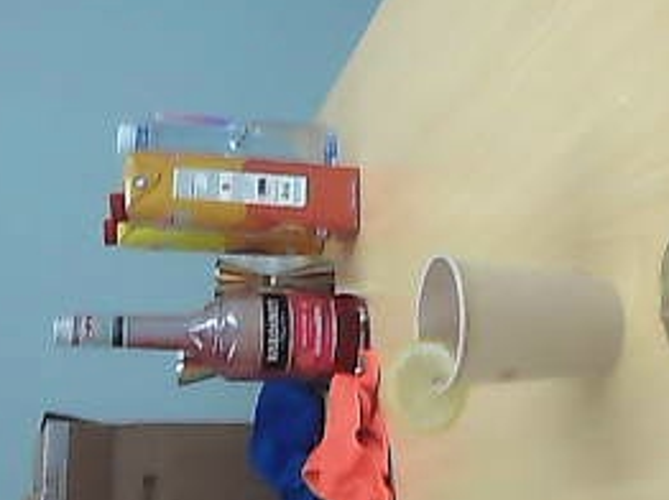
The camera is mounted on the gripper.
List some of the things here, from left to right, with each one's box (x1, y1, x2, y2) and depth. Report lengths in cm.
1. clear plastic bottle: [54, 291, 368, 380], 106.5 cm
2. yellow bottle: [105, 219, 324, 258], 114.0 cm
3. clear plastic bottle: [117, 112, 340, 163], 113.6 cm
4. pale yellow lid: [386, 342, 467, 431], 60.8 cm
5. white paper cup: [416, 255, 623, 390], 57.1 cm

